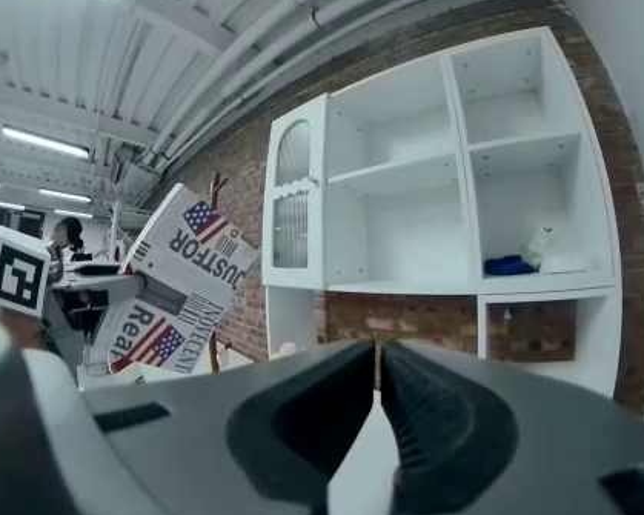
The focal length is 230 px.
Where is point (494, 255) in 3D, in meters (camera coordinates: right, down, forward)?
(0.502, 0.008, 0.563)

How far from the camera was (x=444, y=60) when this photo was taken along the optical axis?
432mm

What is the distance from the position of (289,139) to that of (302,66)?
963 mm

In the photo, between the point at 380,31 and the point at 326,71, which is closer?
the point at 380,31

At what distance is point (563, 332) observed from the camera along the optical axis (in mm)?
470

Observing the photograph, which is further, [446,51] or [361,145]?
[361,145]

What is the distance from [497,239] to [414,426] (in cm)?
68.5

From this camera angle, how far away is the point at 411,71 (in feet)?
1.710

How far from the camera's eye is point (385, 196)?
2.644 ft

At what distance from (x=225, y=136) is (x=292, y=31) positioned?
1305 millimetres

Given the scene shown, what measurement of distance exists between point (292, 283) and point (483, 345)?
0.561 metres

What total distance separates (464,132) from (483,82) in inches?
12.38

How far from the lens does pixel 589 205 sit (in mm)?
272

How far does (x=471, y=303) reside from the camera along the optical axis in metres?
0.679

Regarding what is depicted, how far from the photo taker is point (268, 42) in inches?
44.21

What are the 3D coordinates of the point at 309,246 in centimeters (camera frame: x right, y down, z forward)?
(-3.7, -3.2, 70.3)

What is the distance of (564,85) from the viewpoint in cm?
24.8

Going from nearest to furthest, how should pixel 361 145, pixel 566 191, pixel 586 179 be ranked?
pixel 586 179 → pixel 566 191 → pixel 361 145

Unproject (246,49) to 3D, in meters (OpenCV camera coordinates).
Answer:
(-0.528, -1.217, 1.090)

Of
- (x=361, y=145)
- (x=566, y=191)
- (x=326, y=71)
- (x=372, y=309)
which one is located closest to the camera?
(x=566, y=191)

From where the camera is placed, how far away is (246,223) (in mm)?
1594

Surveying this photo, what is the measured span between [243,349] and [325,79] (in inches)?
72.38

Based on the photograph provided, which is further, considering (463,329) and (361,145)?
(361,145)
